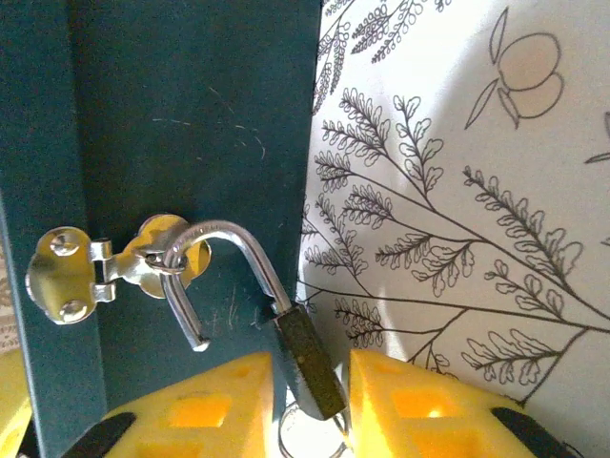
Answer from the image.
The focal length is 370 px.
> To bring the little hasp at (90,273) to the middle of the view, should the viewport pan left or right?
Left.
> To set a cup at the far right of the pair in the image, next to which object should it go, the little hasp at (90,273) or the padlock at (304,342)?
The padlock.
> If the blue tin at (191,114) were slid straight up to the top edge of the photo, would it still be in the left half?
Yes.
